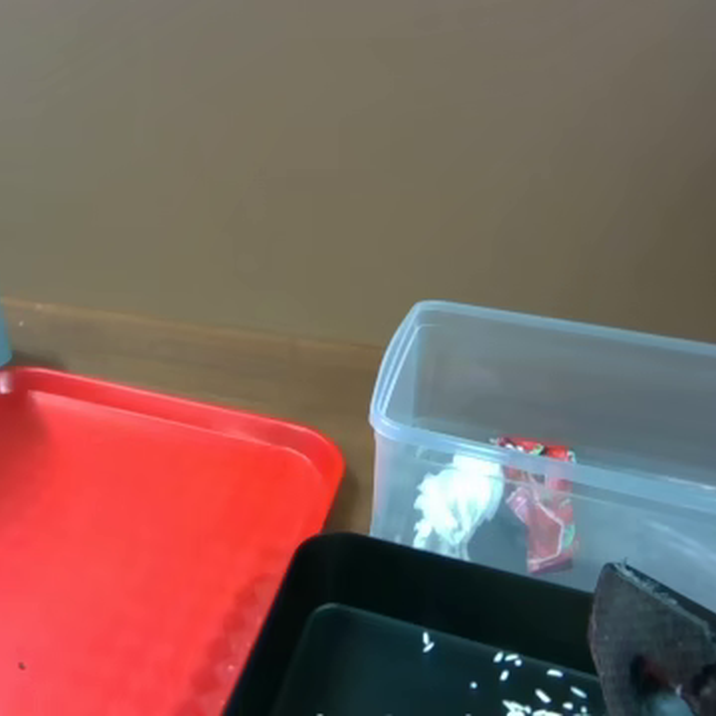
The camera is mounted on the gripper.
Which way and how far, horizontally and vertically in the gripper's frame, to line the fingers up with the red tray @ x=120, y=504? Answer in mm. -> 99 mm to the left; 173 mm down
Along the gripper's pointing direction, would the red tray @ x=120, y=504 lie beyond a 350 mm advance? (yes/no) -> No
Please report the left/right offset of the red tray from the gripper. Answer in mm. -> 99 mm to the left
